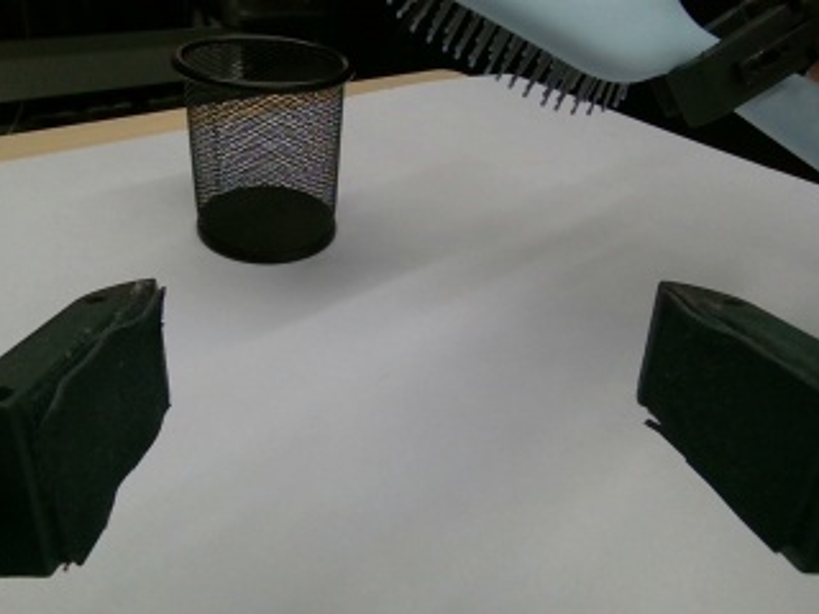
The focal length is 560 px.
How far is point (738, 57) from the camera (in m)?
0.196
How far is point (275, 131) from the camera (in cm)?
26.4
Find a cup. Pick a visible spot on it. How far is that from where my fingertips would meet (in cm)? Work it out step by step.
Where the fingertips would meet: pixel (417, 317), depth ≈ 11.2 cm
Cup: pixel (267, 147), depth ≈ 26.8 cm
Ahead = object depth - fingertip depth = 26.8 - 11.2 = 15.6 cm
Right of the fingertips ≈ -5.9 cm
Down from the fingertips ≈ -7.9 cm
Distance = √(ahead² + right² + down²) = √(15.6² + (-5.9)² + (-7.9)²) = 18.5 cm
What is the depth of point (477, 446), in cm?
22.4
